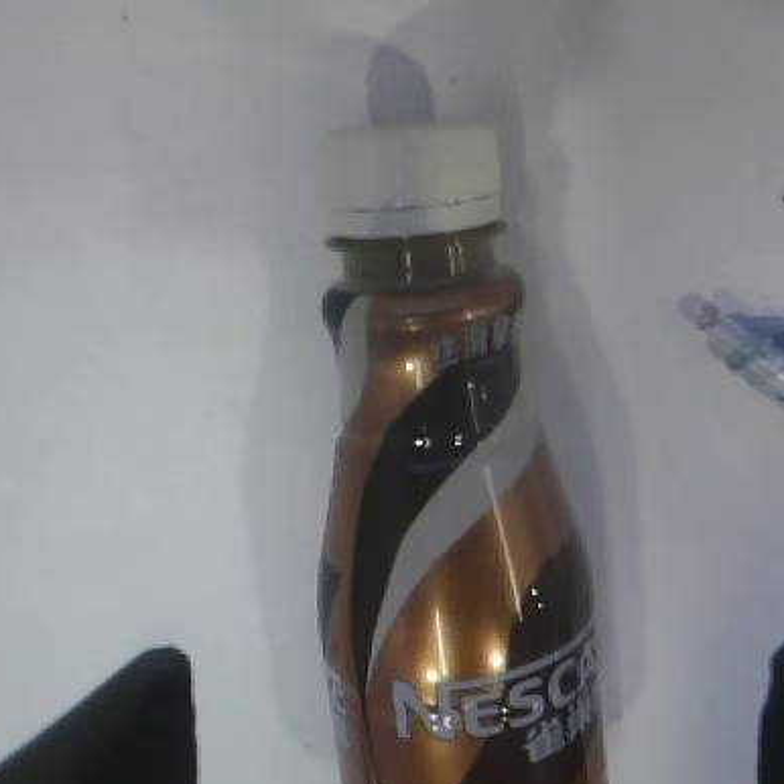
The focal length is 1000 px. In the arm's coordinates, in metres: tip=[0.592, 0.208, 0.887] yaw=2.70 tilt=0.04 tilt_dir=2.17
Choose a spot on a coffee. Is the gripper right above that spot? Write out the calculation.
Coffee: pixel (455, 648)
Going straight down, the gripper lands at: (465, 501)
Offset right in the image: about -0.001 m
Offset up in the image: about -0.026 m
Image right, in the arm's axes = (cos(yaw), sin(yaw)) = (cos(2.70), sin(2.70)) = (-0.904, 0.427)
Image up, in the arm's axes = (-sin(yaw), cos(yaw)) = (-0.427, -0.904)
Move = offset right * image right + offset up * image up = -0.001 * (-0.904, 0.427) + (-0.026) * (-0.427, -0.904) = (0.012, 0.023) m
New position = tip + move = (0.592, 0.208) + (0.012, 0.023) = (0.604, 0.231) m
Distance to move = sqrt(0.012^2 + 0.023^2) = 0.026 m
Lined up (within 0.02 m)? 0.026 >= 0.02, so no
